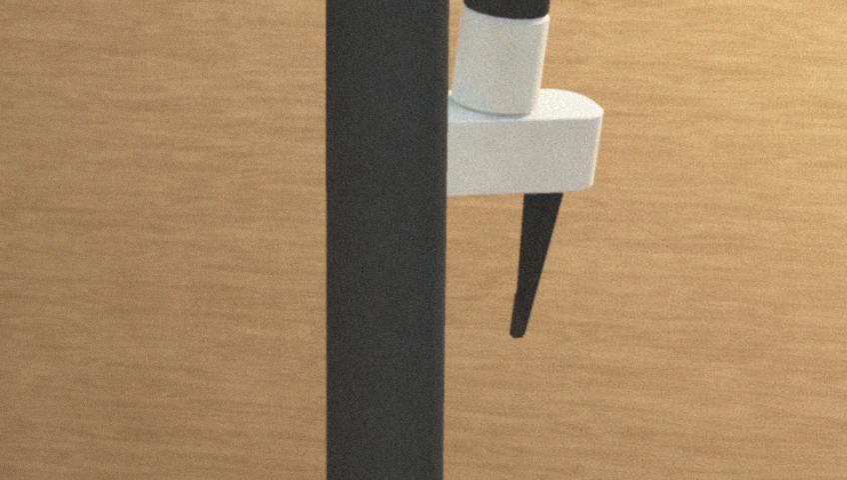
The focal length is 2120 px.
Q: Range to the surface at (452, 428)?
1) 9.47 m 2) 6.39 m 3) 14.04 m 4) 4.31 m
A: 4)
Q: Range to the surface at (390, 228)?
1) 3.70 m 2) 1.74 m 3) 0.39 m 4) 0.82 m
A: 4)
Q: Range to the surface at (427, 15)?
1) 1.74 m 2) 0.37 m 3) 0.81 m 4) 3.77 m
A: 3)
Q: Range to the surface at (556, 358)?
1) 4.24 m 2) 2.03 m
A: 1)
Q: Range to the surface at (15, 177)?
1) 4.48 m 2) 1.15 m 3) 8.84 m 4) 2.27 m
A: 1)
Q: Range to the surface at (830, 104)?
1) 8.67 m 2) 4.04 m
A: 2)
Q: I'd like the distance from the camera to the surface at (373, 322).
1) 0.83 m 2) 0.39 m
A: 1)
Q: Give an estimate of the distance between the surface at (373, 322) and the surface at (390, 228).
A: 0.04 m
